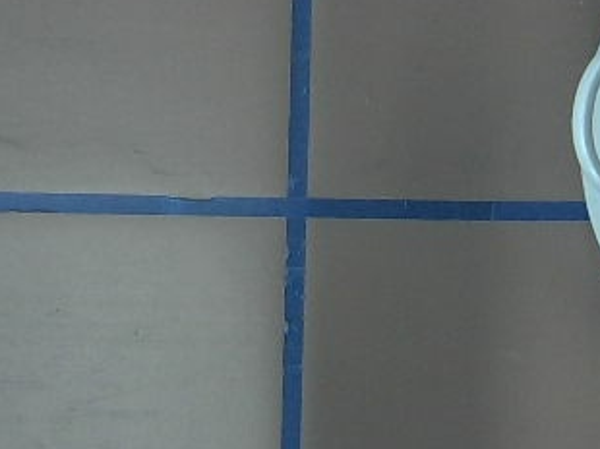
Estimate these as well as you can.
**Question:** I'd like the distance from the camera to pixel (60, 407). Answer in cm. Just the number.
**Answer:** 45.6

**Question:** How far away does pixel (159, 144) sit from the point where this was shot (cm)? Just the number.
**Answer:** 43.9

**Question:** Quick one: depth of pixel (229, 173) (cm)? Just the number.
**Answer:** 44.1

